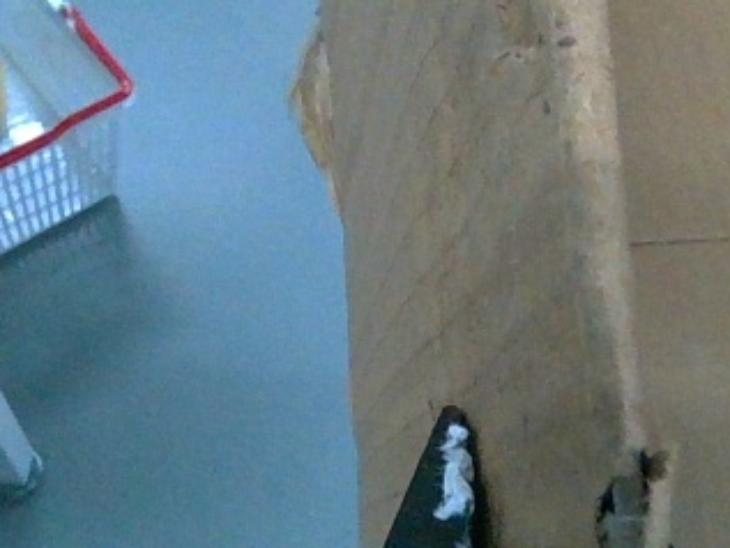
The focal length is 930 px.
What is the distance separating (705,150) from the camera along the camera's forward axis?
0.955ft

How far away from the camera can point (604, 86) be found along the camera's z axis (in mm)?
69

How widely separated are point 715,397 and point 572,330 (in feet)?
0.717

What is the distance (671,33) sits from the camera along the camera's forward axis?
30.3 cm

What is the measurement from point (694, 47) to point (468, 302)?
0.240 meters

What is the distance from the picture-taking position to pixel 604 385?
65 millimetres

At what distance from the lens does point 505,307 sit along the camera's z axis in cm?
8.5

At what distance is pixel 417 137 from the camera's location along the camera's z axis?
0.120 meters

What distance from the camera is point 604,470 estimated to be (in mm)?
65

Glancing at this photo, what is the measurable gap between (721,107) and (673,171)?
31mm

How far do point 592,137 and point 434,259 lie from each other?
1.92 inches

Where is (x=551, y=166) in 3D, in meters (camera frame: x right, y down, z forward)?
(0.015, -0.008, 0.072)

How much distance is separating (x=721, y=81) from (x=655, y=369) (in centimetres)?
10.4

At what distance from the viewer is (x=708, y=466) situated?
0.259m

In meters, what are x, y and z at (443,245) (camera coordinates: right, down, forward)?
(0.009, -0.003, 0.111)

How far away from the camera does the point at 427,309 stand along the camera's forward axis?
121 millimetres

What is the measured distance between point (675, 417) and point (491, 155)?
0.198 meters

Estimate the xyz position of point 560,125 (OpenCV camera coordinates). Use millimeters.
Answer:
(15, -11, 70)
